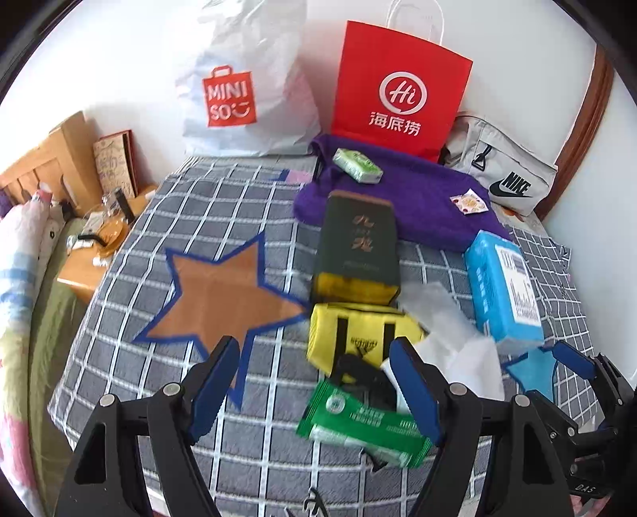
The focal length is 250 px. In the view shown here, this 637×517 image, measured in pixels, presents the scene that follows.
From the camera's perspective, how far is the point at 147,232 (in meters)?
0.277

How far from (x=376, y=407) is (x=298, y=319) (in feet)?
0.379

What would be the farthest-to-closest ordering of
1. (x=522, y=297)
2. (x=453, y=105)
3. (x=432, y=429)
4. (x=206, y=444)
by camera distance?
(x=453, y=105) → (x=522, y=297) → (x=206, y=444) → (x=432, y=429)

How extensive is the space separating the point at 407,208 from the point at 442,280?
0.131 metres

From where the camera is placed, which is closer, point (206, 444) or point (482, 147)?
point (206, 444)

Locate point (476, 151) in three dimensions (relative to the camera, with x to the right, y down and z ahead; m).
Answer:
(0.341, -0.264, 0.382)

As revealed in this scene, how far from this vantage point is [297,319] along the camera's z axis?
0.242 meters

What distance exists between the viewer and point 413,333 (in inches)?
8.33

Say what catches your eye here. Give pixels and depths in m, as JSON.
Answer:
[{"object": "checked bedspread", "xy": [247, 457], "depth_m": 0.162}, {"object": "green packet", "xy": [366, 434], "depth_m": 0.176}, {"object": "white shopping bag", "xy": [243, 88], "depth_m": 0.259}, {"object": "red paper bag", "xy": [398, 88], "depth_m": 0.307}, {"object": "small green pack", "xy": [357, 165], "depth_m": 0.354}, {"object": "grey Nike bag", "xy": [506, 175], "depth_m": 0.376}]

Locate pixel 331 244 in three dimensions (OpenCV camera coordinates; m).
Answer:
(0.016, -0.029, 0.222)

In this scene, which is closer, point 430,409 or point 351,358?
point 430,409

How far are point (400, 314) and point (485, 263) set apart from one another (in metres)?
0.149

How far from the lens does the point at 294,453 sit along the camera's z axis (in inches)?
6.69

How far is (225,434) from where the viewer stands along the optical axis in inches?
6.72

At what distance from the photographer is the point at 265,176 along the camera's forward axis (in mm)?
365

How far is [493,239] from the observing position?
10.60 inches

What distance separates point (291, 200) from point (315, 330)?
20.2 cm

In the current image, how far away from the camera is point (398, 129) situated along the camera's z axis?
1.237 feet
